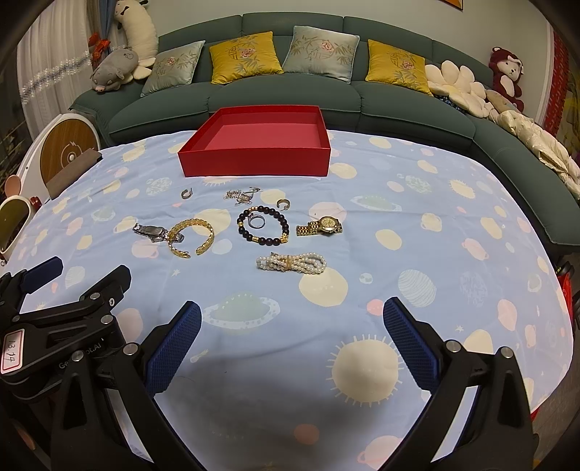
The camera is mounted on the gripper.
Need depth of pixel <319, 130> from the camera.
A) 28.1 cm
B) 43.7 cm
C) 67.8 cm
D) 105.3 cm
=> B) 43.7 cm
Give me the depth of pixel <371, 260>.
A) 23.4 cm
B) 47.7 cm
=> A) 23.4 cm
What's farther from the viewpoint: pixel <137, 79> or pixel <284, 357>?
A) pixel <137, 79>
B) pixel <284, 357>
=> A) pixel <137, 79>
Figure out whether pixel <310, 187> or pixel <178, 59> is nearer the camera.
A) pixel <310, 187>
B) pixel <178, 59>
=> A) pixel <310, 187>
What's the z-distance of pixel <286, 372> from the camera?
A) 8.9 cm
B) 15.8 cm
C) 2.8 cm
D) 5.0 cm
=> B) 15.8 cm
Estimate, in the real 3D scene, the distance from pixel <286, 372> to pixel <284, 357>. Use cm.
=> 1.4 cm
